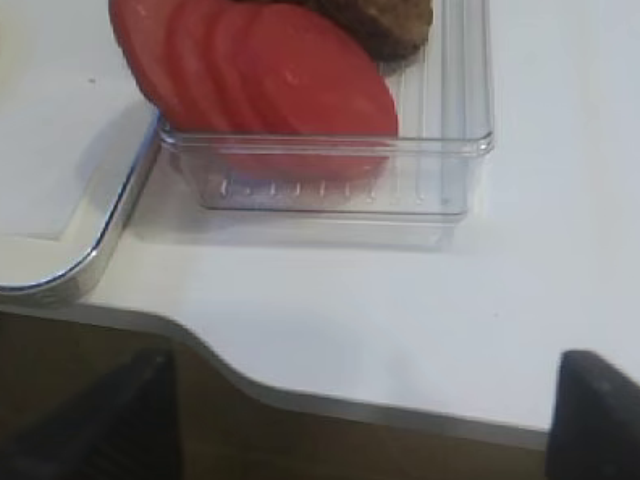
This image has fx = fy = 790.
Check whether the point at x=340, y=186 lies at a greater depth than the point at x=118, y=400. Answer yes or no.
yes
Which of the point at x=378, y=346 and the point at x=168, y=454 is the camera farther from? Reply in plain English.
The point at x=378, y=346, by depth.
How far away from the viewer does the point at x=238, y=380 sit, in m? Reply in plain English.
It's 0.300 meters away.
hey which is further back, the point at x=54, y=199 or the point at x=303, y=370
Reply in plain English.
The point at x=54, y=199, it's more distant.
Give an estimate of the distance between the point at x=378, y=346 and the point at x=303, y=370. Answer in m. Reply in plain English.
Close to 0.030 meters.
How much distance lies between the point at x=168, y=454 and the point at x=238, y=380, point to point, in m? Reply in plain English.
About 0.185 meters apart.
Roughly how far is the point at x=340, y=186 from the point at x=118, y=400 in the actual scene, in m? Reply in plain English.
The distance is about 0.248 meters.
